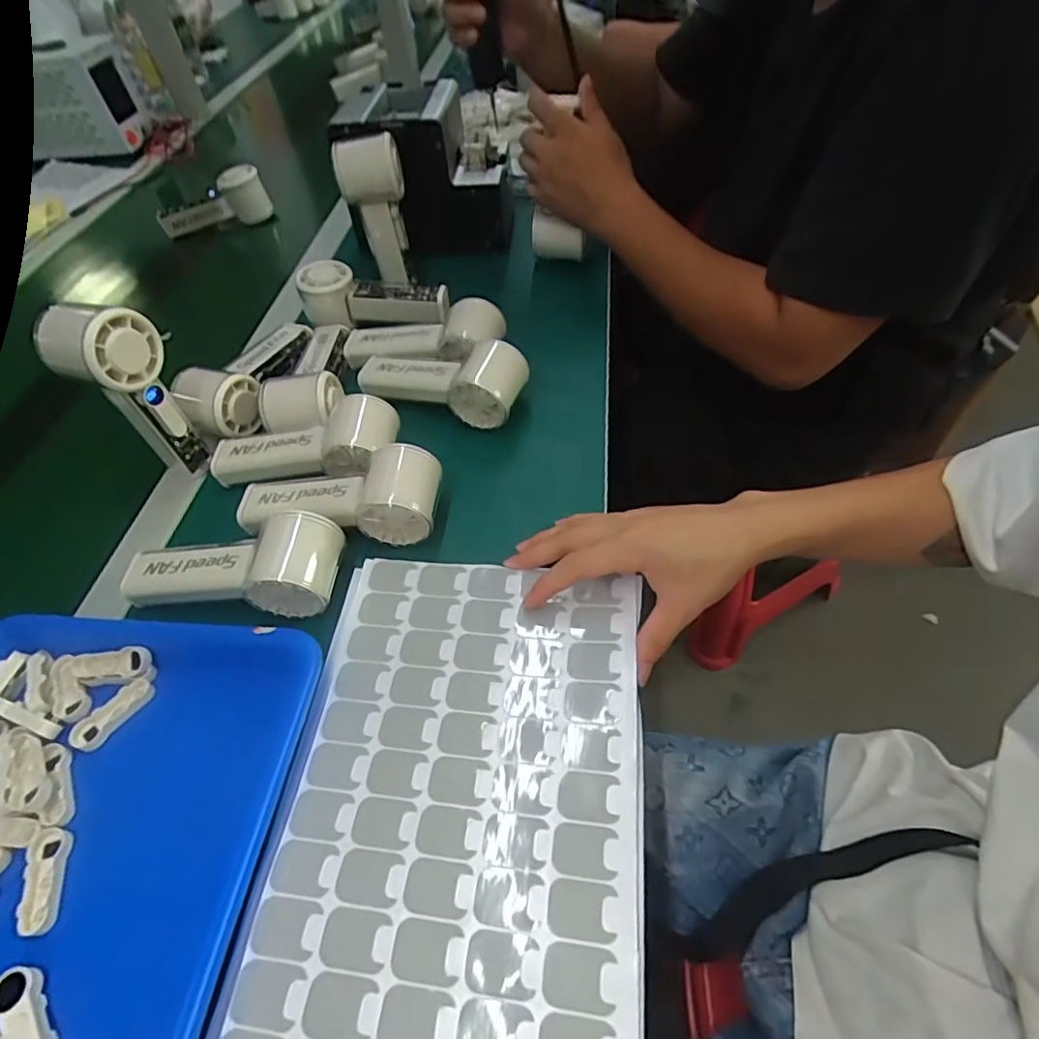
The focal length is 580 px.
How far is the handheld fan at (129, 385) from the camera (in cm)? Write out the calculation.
Opposite edges: (40, 314), (209, 453)
True span ≈ 17.6 cm
Span in pixels = √((209 - 40)² + (453 - 314)²) = 219 px
Depth = focal length · true span / span in pixels = 580 · 17.6 / 219 = 46.6 cm
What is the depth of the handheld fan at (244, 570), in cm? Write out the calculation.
Opposite edges: (136, 556), (338, 573)
True span ≈ 14.3 cm
Span in pixels = √((338 - 136)² + (573 - 556)²) = 203 px
Depth = focal length · true span / span in pixels = 580 · 14.3 / 203 = 40.9 cm
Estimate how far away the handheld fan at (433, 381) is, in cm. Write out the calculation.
Opposite edges: (371, 356), (514, 403)
True span ≈ 13.6 cm
Span in pixels = √((514 - 371)² + (403 - 356)²) = 151 px
Depth = focal length · true span / span in pixels = 580 · 13.6 / 151 = 52.2 cm
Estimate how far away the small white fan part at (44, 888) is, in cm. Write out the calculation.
Opposite edges: (53, 827), (30, 937)
True span ≈ 6.1 cm
Span in pixels = √((53 - 30)² + (937 - 827)²) = 112 px
Depth = focal length · true span / span in pixels = 580 · 6.1 / 112 = 31.6 cm
